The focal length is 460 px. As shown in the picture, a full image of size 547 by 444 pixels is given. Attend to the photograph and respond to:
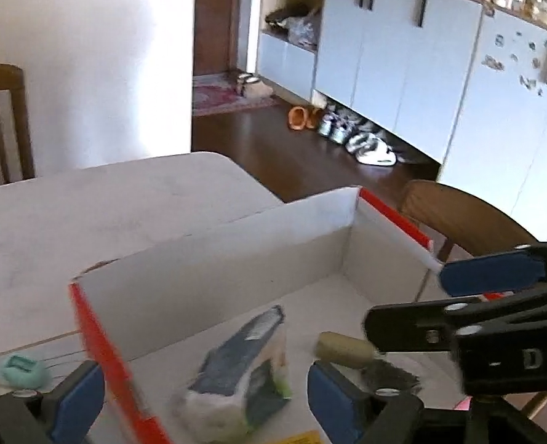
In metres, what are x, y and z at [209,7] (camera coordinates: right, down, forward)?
(-0.387, -1.453, 2.848)

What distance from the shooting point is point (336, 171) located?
2295mm

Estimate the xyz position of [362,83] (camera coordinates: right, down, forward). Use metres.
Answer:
(0.486, -0.736, 2.351)

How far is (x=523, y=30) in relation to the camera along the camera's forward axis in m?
1.517

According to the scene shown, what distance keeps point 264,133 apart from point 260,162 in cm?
33.0

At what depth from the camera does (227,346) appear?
13.61 inches

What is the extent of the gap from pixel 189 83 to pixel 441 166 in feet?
4.199

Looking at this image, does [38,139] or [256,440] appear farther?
[38,139]

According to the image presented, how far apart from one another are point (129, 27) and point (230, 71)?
2.074m

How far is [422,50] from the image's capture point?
1966 millimetres

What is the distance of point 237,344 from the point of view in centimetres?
33.9

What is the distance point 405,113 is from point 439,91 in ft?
0.812

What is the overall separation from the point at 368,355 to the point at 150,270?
195mm

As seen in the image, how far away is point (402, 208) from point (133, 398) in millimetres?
537

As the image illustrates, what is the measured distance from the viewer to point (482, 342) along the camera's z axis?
11.2cm

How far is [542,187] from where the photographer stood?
64.60 inches

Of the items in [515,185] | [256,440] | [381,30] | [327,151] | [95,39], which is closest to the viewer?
[256,440]

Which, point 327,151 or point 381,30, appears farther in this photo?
point 327,151

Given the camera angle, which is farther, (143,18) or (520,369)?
(143,18)

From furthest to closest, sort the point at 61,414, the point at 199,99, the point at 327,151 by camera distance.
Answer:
the point at 199,99
the point at 327,151
the point at 61,414

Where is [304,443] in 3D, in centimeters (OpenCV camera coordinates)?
(2.5, 15.0, 29.0)

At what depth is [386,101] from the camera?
7.378 feet

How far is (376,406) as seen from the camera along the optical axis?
102mm
